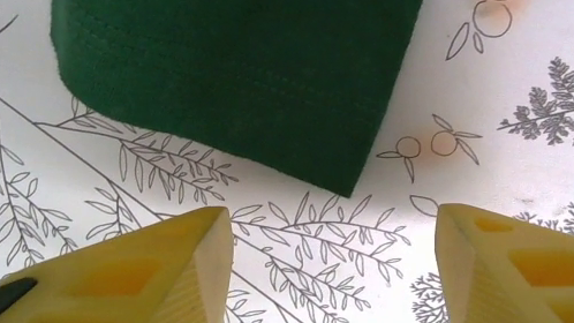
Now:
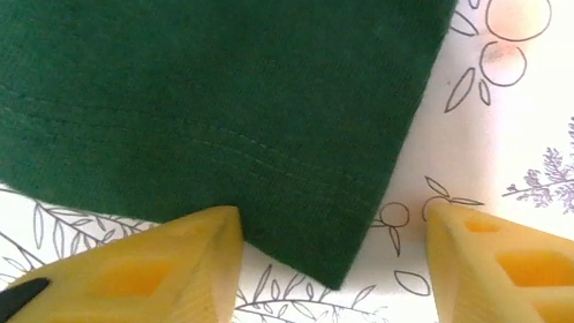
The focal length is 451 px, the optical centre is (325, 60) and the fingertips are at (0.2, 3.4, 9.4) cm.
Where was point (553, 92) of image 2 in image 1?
[535, 41]
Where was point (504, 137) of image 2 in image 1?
[496, 80]
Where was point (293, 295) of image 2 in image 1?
[327, 218]
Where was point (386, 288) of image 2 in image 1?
[404, 211]
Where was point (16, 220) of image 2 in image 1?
[107, 158]
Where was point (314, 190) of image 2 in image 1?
[327, 115]
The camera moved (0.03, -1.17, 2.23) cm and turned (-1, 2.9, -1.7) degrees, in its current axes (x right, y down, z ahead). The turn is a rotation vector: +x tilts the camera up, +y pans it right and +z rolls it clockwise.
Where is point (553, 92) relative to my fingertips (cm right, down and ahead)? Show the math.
Match in image 1: (535, 41)
Lens distortion: small
Corrected for the turn = (535, 41) rotated by (1, -2.9, 1.7) degrees = (509, 39)
Shift in y = 39 - 92 = -53 px
Pixels from centre = 39 - 60 = -21 px
Depth = (focal length × move down - pixels from centre × move ahead) / shift = (451 × (-1.17) - (-21) × 2.23) / (-53) = (-527.67 - (-46.83)) / (-53) = -480.84 / (-53) = 9.1 cm
Right of the camera = (x - centre x) × depth / focal length = (553 - 325) × 9.1 / 451 = 4.6 cm
Down from the camera = (y - centre y) × depth / focal length = (92 - 60) × 9.1 / 451 = 0.6 cm
Offset = (right, down, depth) - fingertips = (4.6, 0.6, 9.1) - (0.2, 3.4, 9.4) = (4.4, -2.8, -0.3) cm
Would the fingertips close on that exact spot? no
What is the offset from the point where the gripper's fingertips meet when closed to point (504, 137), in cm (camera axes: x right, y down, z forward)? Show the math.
Match in image 1: (496, 80)
Lens distortion: small
Corrected for the turn = (496, 80) rotated by (1, -2.9, 1.7) degrees = (470, 76)
Shift in y = 76 - 137 = -61 px
Pixels from centre = 76 - 60 = 16 px
Depth = (focal length × move down - pixels from centre × move ahead) / shift = (451 × (-1.17) - 16 × 2.23) / (-61) = (-527.67 - 35.68) / (-61) = -563.35 / (-61) = 9.2 cm
Right of the camera = (x - centre x) × depth / focal length = (504 - 325) × 9.2 / 451 = 3.7 cm
Down from the camera = (y - centre y) × depth / focal length = (137 - 60) × 9.2 / 451 = 1.6 cm
Offset = (right, down, depth) - fingertips = (3.7, 1.6, 9.2) - (0.2, 3.4, 9.4) = (3.5, -1.8, -0.2) cm
Would the fingertips close on that exact spot? maybe
